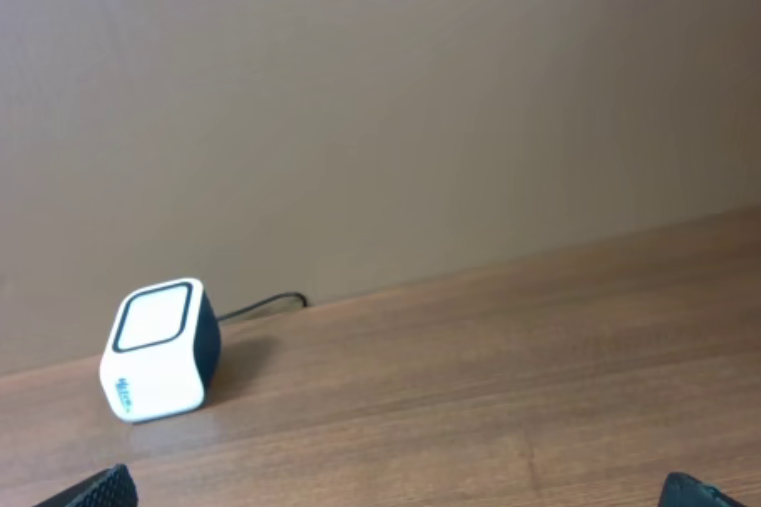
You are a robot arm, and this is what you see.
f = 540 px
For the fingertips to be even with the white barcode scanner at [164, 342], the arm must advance 14 inches.
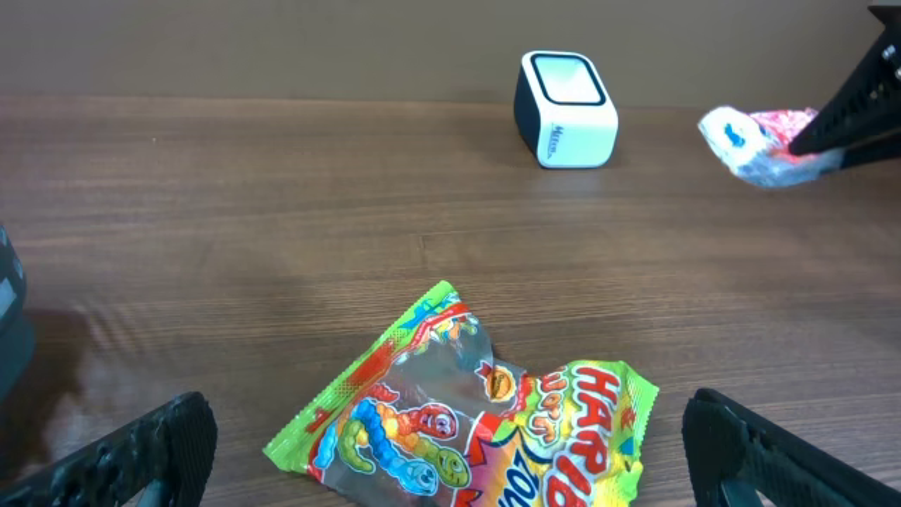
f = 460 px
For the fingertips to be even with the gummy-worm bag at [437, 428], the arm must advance 3 inches.
